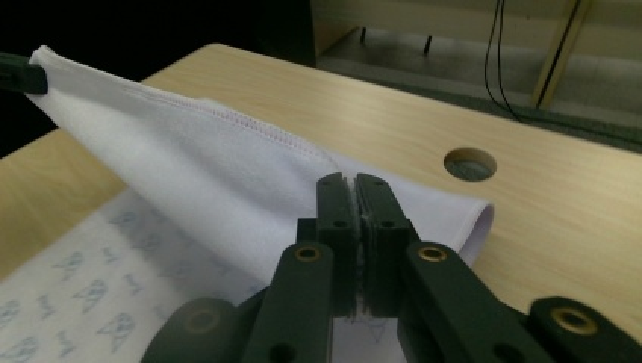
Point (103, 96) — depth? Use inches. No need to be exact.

9 in, roughly.

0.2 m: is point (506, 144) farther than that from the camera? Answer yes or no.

Yes

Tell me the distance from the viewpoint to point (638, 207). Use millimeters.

The camera is 264 mm from point (638, 207).

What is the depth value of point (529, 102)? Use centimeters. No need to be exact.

It's 136 cm away.

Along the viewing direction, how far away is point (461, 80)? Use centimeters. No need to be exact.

Looks like 155 cm.

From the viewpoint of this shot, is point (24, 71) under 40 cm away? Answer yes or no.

Yes

